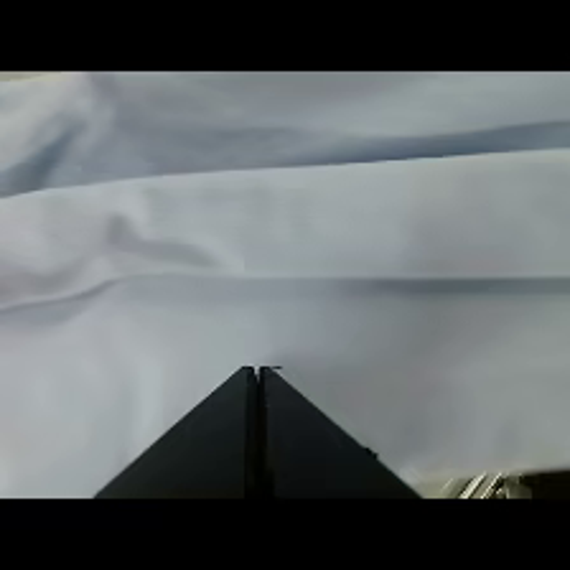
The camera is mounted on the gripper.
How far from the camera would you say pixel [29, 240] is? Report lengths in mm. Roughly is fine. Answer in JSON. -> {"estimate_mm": 234}
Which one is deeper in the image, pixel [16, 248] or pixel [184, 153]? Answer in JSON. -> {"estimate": "pixel [184, 153]"}
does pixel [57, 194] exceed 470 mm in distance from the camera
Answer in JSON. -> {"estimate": false}
